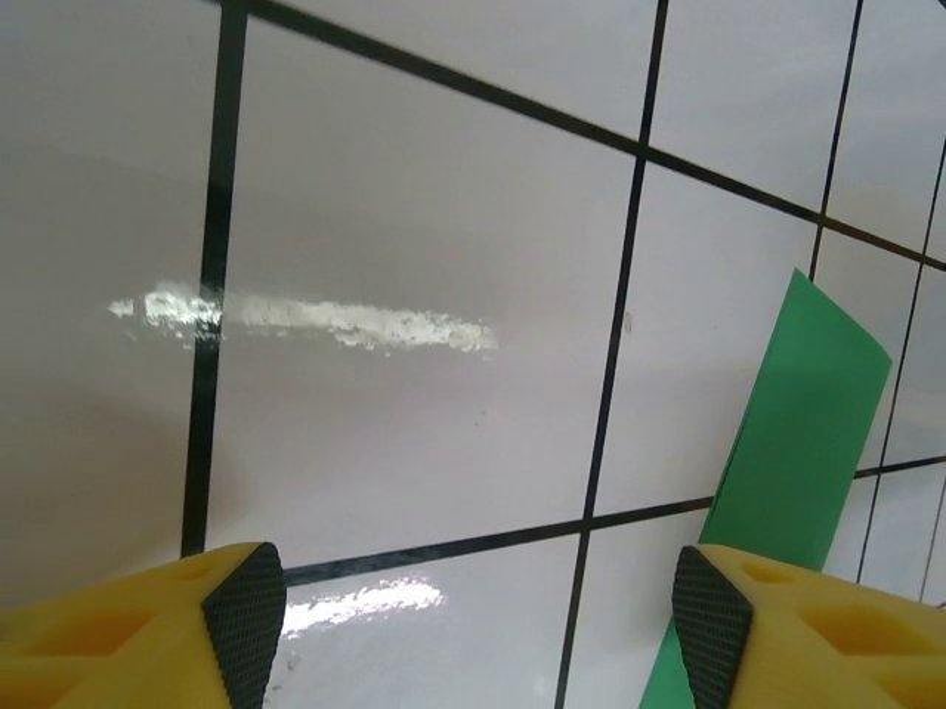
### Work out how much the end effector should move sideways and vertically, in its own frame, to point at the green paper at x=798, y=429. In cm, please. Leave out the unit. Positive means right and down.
12.3, 5.0

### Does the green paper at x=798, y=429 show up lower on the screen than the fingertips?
no

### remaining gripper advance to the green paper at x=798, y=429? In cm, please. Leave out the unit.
11.8

